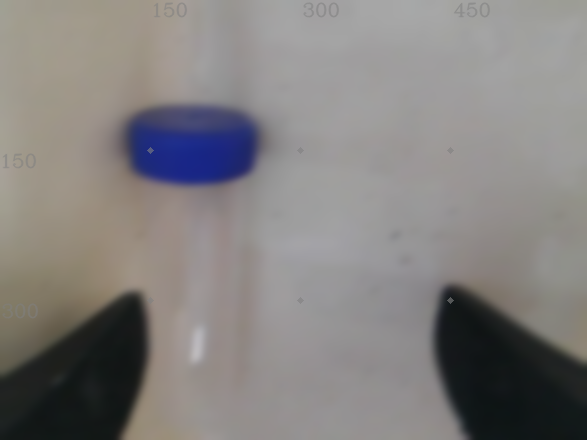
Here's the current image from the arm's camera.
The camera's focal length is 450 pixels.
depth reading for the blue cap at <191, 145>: 11.1 cm
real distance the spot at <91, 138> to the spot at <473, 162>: 10.0 cm
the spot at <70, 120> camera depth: 11.0 cm
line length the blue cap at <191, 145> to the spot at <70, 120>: 3.0 cm
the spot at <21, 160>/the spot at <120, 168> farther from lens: the spot at <120, 168>
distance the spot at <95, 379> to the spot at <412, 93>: 9.9 cm
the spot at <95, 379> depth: 9.0 cm
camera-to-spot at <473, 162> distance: 11.9 cm
